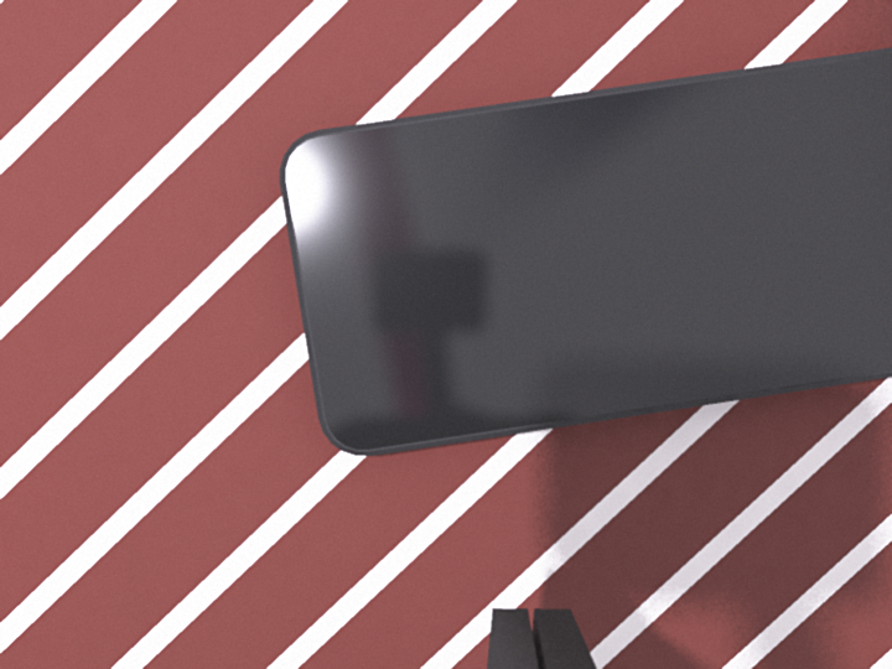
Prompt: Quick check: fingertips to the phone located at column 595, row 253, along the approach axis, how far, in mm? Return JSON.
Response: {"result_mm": 56}

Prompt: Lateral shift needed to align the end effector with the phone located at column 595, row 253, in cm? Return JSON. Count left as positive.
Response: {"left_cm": -1.9}

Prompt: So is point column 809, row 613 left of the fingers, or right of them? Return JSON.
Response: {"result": "right"}

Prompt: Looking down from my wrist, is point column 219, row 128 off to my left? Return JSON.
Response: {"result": true}

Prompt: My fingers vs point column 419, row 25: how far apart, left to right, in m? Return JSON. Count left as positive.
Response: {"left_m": 0.021}

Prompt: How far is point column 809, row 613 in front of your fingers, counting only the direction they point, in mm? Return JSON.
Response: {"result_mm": 45}

